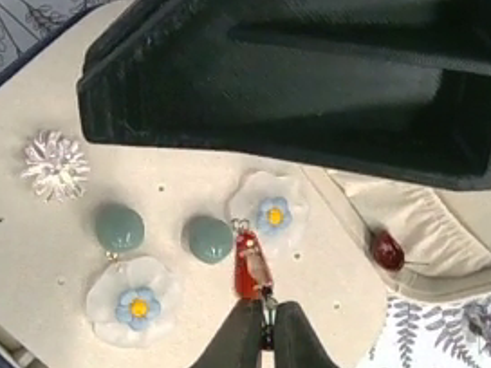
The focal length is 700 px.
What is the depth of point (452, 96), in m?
0.135
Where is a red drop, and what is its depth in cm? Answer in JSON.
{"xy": [387, 251], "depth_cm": 25.9}
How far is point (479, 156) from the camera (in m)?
0.130
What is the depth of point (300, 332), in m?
0.123
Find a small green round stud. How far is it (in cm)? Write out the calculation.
Pixel: (118, 224)
Edge pixels: (94, 229), (143, 229)
Span in the image = 143 − 94 = 49 px
Physical span ≈ 1.4 cm
Depth = focal length × physical span ÷ span in the image = 700 × 1.4 ÷ 49 = 20.0 cm
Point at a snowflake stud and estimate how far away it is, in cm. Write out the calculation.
Pixel: (53, 157)
Edge pixels: (52, 201), (61, 133)
Span in the image = √((61 − 52)² + (201 − 133)²) = 69 px
Physical span ≈ 2.0 cm
Depth = focal length × physical span ÷ span in the image = 700 × 2.0 ÷ 69 = 20.3 cm
